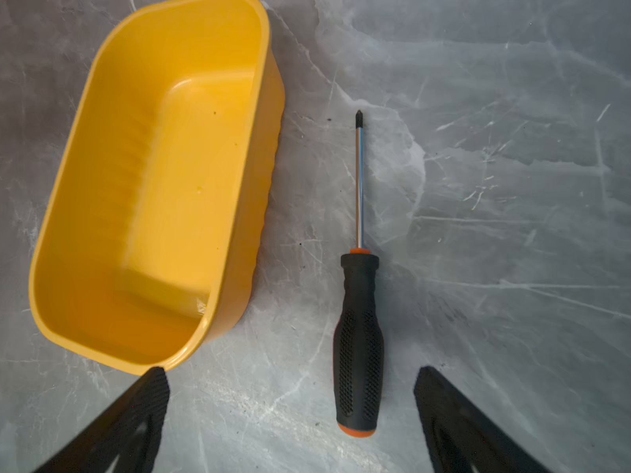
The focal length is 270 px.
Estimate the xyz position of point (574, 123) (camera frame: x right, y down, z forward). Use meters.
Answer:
(0.160, -0.065, 0.173)

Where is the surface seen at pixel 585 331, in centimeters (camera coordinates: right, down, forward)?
(14.5, 4.8, 15.5)

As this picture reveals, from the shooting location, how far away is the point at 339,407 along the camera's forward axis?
0.503 feet

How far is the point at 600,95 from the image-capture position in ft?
0.57

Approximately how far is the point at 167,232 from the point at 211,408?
0.14 metres

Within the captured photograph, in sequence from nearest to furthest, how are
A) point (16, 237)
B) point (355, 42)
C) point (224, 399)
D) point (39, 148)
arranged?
point (224, 399) < point (355, 42) < point (16, 237) < point (39, 148)

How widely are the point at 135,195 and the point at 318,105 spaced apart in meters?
0.19

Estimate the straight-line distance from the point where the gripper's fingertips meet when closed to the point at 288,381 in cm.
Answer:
10.5

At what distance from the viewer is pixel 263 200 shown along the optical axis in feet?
0.65

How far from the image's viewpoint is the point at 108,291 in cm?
22.3

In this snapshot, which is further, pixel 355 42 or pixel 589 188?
pixel 355 42

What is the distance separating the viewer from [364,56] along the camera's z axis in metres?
0.22

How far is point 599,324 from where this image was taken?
0.505 feet

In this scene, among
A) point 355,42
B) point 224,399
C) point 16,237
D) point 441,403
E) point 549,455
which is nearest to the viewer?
point 441,403

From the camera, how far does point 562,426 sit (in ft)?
0.49

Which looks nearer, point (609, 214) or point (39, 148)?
point (609, 214)

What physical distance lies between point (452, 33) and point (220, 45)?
186 mm

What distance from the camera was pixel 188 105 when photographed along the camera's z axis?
25.3cm

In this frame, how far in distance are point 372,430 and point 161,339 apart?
0.479 feet

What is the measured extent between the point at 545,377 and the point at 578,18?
0.21 meters

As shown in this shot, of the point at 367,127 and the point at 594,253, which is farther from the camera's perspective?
the point at 367,127

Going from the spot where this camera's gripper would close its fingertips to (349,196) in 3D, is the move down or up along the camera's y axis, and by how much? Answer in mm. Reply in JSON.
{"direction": "up", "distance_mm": 76}

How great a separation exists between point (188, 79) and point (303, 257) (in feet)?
0.67

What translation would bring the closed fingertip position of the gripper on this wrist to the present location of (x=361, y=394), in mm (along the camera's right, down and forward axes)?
(32, 33, 54)

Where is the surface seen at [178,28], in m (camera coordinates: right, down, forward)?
(-0.114, -0.162, 0.209)

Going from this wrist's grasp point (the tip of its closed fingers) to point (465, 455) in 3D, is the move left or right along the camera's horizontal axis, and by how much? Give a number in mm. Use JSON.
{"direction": "right", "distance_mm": 48}

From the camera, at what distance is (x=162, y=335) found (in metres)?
0.19
